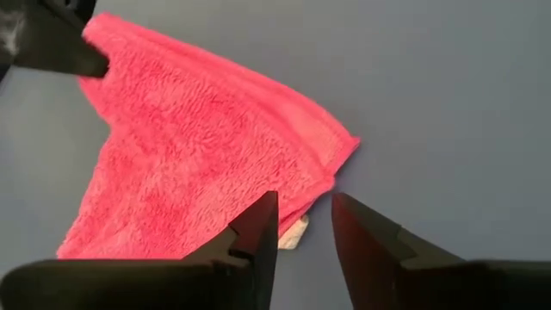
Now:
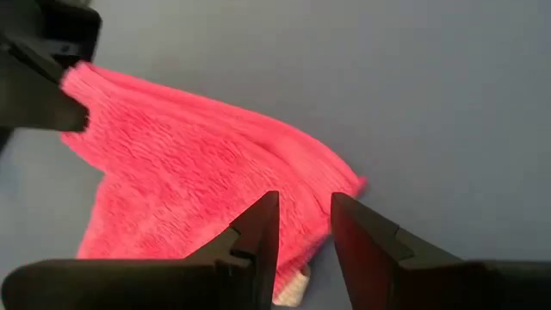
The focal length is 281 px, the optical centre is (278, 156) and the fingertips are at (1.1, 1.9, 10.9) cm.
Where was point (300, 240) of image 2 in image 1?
[301, 194]
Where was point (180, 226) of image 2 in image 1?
[183, 182]
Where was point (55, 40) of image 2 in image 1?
out of view
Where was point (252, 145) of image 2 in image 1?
[255, 108]
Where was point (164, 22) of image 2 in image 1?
out of view
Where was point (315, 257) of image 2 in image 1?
[314, 207]
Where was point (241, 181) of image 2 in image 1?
[245, 142]
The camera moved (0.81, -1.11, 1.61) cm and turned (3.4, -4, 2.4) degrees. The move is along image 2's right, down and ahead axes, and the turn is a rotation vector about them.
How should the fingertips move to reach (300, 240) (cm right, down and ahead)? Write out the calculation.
In image 1: (301, 194)
Lens distortion: small
With the camera's turn undone = (301, 194) rotated by (-3.4, 4, -2.4) degrees = (323, 210)
Disparity in y = 210 - 240 = -30 px
Pixels from centre = 210 - 156 = 54 px
Depth = (focal length * move down - pixels from centre * move ahead) / disparity = (281 * (-1.11) - 54 * 1.61) / (-30) = (-311.91 - 86.94) / (-30) = -398.85 / (-30) = 13.3 cm
Right of the camera = (x - centre x) * depth / focal length = (300 - 278) * 13.3 / 281 = 1.0 cm
Down from the camera = (y - centre y) * depth / focal length = (240 - 156) * 13.3 / 281 = 4.0 cm
Offset = (right, down, depth) - fingertips = (1.0, 4.0, 13.3) - (1.1, 1.9, 10.9) = (-0.1, 2.1, 2.4) cm
Between the fingers? no
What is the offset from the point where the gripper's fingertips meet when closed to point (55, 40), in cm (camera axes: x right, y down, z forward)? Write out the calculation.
In image 1: out of view, so can't triangulate
Depth by eye ≈ 15.3 cm
Right of the camera ≈ -12.3 cm
Down from the camera ≈ -6.5 cm
Offset = (right, down, depth) - fingertips = (-12.3, -6.5, 15.3) - (1.1, 1.9, 10.9) = (-13.4, -8.4, 4.4) cm
Between the fingers? no
